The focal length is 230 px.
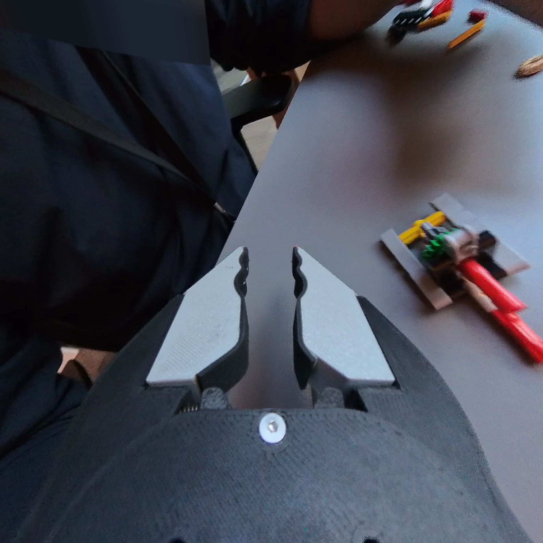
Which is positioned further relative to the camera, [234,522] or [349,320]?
[349,320]

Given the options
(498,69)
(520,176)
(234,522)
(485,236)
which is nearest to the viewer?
(234,522)

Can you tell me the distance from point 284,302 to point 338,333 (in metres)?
0.096

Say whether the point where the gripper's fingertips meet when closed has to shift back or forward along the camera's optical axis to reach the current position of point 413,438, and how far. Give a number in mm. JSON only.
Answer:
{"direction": "back", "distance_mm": 104}

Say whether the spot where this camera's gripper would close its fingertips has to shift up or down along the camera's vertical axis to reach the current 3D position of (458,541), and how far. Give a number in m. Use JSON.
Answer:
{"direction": "down", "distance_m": 0.057}

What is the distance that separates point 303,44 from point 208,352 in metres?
0.388

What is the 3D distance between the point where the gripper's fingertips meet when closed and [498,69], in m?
0.196

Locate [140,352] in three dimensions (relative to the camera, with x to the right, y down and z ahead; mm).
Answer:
(-41, 25, 70)

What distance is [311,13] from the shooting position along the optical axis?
0.846 feet

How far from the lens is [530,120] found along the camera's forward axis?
0.431 ft

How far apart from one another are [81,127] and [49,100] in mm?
20

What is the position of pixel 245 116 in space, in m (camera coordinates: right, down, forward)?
(-0.043, -0.261, 0.382)

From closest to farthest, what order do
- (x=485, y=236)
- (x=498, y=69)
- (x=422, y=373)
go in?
(x=422, y=373) < (x=485, y=236) < (x=498, y=69)

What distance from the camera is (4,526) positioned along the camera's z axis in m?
0.156

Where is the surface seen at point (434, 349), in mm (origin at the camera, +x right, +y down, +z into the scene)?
(82, 39, 114)

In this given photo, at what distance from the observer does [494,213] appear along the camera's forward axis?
123 mm

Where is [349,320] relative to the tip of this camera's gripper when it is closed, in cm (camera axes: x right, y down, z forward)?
(2.9, 3.2, -7.0)

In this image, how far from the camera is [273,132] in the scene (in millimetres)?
1583

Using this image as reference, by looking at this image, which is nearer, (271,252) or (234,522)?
(234,522)

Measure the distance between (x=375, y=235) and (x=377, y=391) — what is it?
117 millimetres

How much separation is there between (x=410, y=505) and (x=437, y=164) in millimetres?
179

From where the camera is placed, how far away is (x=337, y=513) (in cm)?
3.9

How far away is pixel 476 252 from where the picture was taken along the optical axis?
0.323ft

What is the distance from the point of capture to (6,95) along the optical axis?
0.146 m

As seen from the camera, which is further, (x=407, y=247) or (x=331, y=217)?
(x=331, y=217)

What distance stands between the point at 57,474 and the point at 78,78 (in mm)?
247

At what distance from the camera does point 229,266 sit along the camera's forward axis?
112 millimetres
